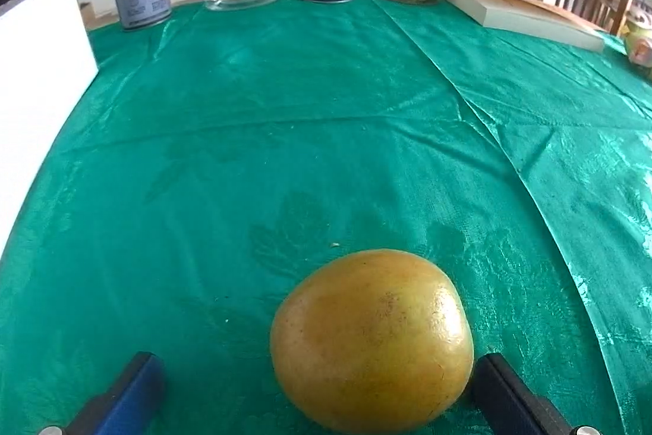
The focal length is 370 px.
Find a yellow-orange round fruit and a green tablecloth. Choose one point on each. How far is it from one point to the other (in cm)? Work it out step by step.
Yellow-orange round fruit: at (373, 344), depth ≈ 7.6 cm
Green tablecloth: at (323, 127), depth ≈ 18.5 cm
Difference in the image plane ≈ 8.6 cm
Depth difference = 18.5 − 7.6 = 10.9 cm
Distance = √(difference in the image plane² + depth difference²) = √(8.6² + 10.9²) = 13.9 cm
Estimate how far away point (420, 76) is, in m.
0.224
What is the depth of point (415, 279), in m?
0.083
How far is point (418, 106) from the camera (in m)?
0.200
